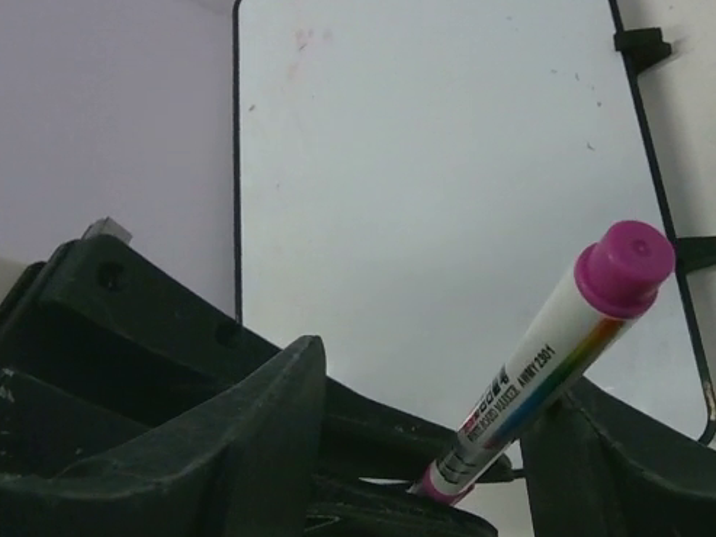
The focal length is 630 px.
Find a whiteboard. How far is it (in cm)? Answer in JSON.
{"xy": [445, 154], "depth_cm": 44.1}
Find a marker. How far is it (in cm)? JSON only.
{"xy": [603, 298], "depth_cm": 8.5}
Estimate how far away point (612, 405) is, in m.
0.097
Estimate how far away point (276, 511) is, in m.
0.098
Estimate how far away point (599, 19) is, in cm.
43.8
